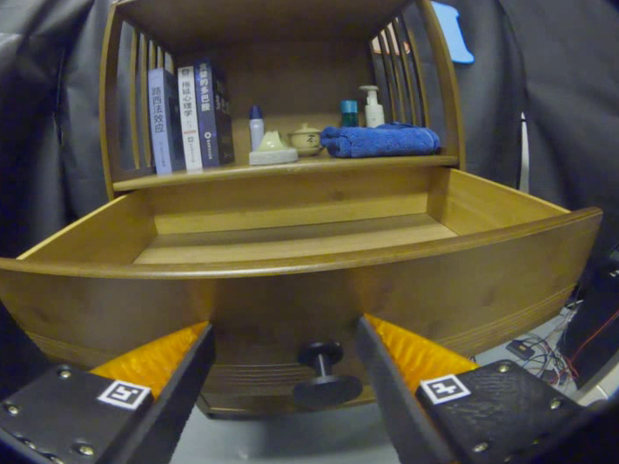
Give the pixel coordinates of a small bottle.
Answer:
(256,126)

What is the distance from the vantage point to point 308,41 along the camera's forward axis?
1.969 feet

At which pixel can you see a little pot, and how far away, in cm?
(304, 139), 58.4 cm

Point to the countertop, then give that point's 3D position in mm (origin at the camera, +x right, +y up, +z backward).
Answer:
(211, 176), at (-132, 86, -362)

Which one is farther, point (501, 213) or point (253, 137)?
point (253, 137)

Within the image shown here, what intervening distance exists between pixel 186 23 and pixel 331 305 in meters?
0.646

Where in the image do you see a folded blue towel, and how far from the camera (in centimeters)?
[380,141], 41.2 centimeters

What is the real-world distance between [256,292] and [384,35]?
0.743 metres

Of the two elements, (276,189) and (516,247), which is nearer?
(516,247)

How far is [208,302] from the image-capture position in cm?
13.6

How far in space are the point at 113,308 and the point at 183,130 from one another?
48.3 cm

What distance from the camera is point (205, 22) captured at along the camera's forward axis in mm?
409

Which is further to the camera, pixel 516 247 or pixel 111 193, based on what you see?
pixel 111 193

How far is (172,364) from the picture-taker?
9.7cm

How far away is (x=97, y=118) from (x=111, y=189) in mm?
423

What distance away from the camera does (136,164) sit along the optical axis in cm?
42.7

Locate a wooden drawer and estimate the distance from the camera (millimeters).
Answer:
(89, 306), 131 millimeters

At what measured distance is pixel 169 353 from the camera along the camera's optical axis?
0.105 m

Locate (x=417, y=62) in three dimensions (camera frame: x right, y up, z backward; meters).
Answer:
(0.218, 0.366, -0.427)

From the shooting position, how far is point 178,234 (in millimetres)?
460

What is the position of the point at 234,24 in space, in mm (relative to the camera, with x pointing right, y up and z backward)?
(-154, 520, -449)

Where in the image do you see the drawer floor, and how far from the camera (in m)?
(298, 241), 0.421 m

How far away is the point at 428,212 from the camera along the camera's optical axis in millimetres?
492
